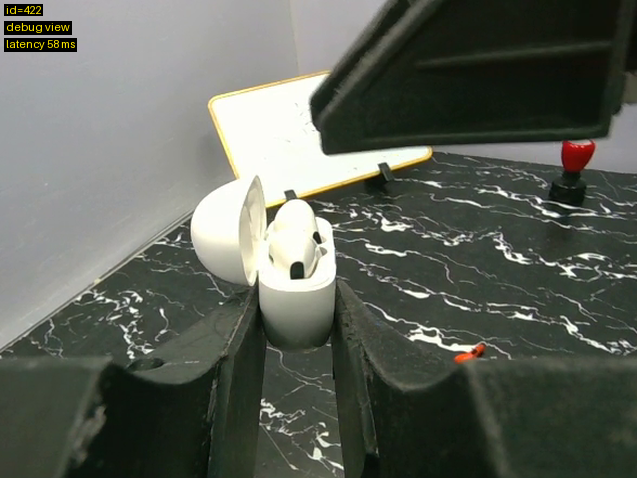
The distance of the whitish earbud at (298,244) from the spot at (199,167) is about 613 millimeters.
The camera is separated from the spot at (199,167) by 682 millimeters.
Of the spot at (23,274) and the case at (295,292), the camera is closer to the case at (295,292).
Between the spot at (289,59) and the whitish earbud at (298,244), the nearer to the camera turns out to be the whitish earbud at (298,244).
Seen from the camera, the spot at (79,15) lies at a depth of 472 millimeters.
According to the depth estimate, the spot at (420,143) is 130 millimeters from the camera.
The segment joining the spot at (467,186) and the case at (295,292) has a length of 564 millimeters.
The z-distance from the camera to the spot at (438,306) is 427 millimeters.
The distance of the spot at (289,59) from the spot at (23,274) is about 575 millimeters.
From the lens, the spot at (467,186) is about 615 millimeters away.
